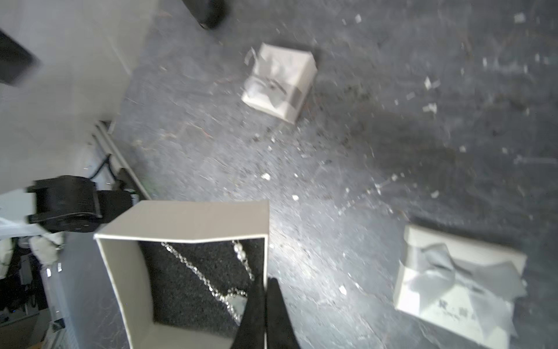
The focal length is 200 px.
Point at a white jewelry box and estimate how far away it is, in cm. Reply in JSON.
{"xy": [293, 70], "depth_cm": 23.3}
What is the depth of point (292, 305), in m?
0.249
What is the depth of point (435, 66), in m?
0.197
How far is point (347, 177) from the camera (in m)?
0.229
